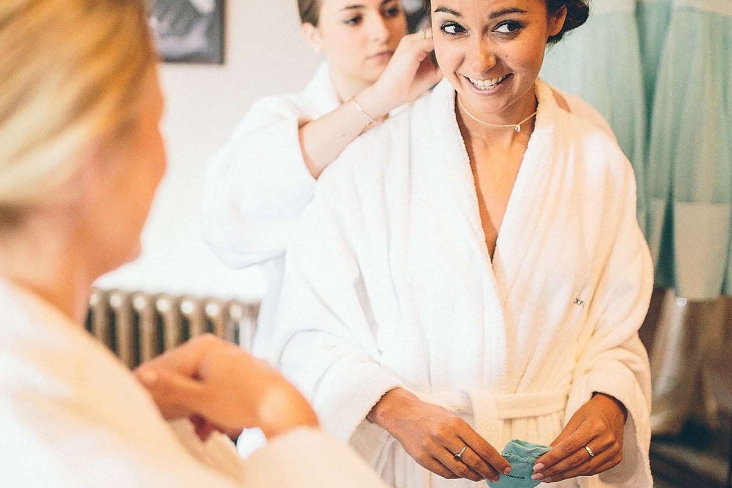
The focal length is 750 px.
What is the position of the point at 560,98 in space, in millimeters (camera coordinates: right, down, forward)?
(371, -278, 1425)

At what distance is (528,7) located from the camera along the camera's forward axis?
1161 mm

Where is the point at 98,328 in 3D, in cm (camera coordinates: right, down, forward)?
(-98, 31, 276)

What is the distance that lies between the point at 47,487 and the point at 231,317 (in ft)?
6.95

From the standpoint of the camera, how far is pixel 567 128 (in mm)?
1317

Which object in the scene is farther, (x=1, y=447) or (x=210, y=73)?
(x=210, y=73)

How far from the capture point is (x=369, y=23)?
5.43ft

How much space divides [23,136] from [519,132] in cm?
94

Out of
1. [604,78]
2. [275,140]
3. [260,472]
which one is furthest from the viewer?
[604,78]

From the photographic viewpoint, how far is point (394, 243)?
124 centimetres

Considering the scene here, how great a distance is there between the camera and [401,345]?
122cm

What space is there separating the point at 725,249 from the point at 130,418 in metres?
1.71

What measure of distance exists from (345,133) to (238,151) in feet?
0.86

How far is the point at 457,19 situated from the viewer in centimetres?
117

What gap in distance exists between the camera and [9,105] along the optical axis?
1.81ft

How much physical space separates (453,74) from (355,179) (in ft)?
0.78

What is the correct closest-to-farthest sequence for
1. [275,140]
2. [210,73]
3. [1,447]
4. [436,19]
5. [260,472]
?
[1,447] → [260,472] → [436,19] → [275,140] → [210,73]

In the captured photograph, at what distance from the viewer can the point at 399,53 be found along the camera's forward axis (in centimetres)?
138

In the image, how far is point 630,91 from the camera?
1820mm

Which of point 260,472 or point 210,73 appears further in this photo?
point 210,73

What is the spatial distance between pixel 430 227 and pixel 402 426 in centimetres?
33

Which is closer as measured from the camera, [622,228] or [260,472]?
[260,472]

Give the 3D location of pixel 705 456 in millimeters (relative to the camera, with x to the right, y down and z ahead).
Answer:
(1118, 698, 2514)
